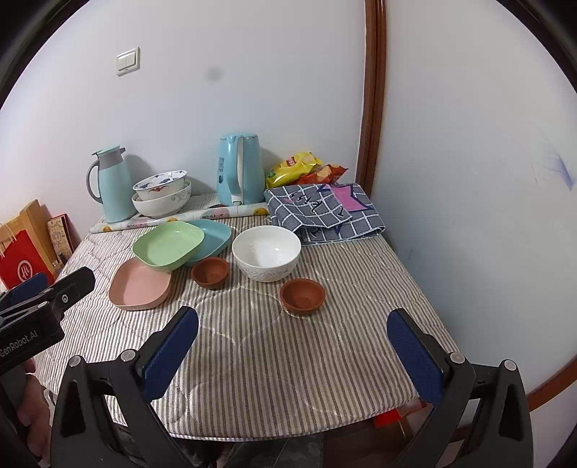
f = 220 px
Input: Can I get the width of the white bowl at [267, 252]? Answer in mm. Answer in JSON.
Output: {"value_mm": 117}
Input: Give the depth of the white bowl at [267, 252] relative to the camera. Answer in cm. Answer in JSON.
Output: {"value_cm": 43.4}
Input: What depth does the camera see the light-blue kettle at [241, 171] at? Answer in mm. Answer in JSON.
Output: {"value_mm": 545}
